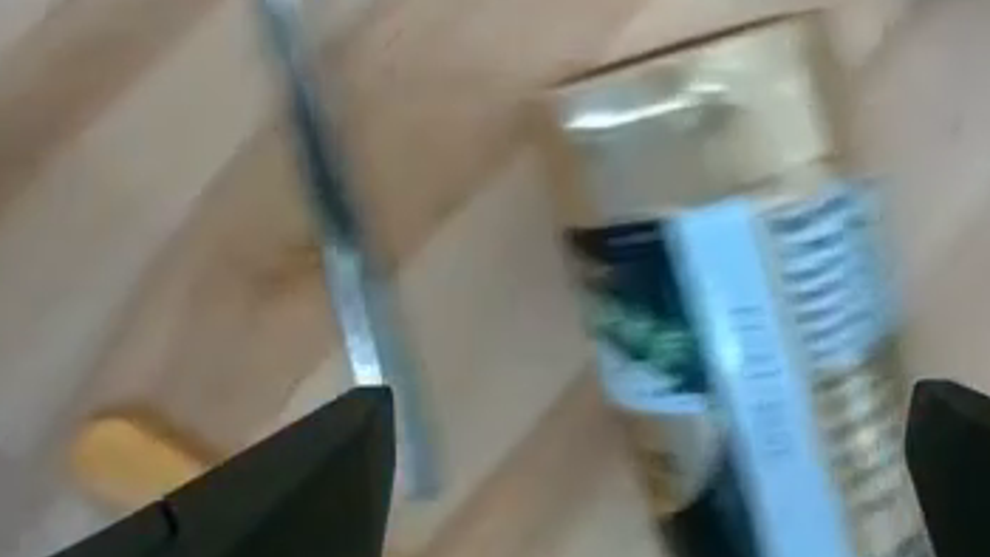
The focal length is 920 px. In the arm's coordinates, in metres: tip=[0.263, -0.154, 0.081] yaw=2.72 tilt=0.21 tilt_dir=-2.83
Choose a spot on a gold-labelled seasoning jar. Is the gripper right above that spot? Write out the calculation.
Gold-labelled seasoning jar: pixel (722, 221)
Spot straight below the gripper: (581, 304)
Gap right in the image ≈ 0.020 m
Gap up in the image ≈ 0.018 m
Image right, in the arm's axes = (cos(yaw), sin(yaw)) = (cos(2.72), sin(2.72)) = (-0.912, 0.409)
Image up, in the arm's axes = (-sin(yaw), cos(yaw)) = (-0.409, -0.912)
Move = gap right · image right + gap up · image up = 0.020 · (-0.912, 0.409) + 0.018 · (-0.409, -0.912) = (-0.026, -0.008) m
New position = tip + move = (0.263, -0.154) + (-0.026, -0.008) = (0.237, -0.162) m
Length of the move = √((-0.026)² + (-0.008)²) = 0.027 m
Lined up (within 0.02 m)? 0.027 ≥ 0.02, so no
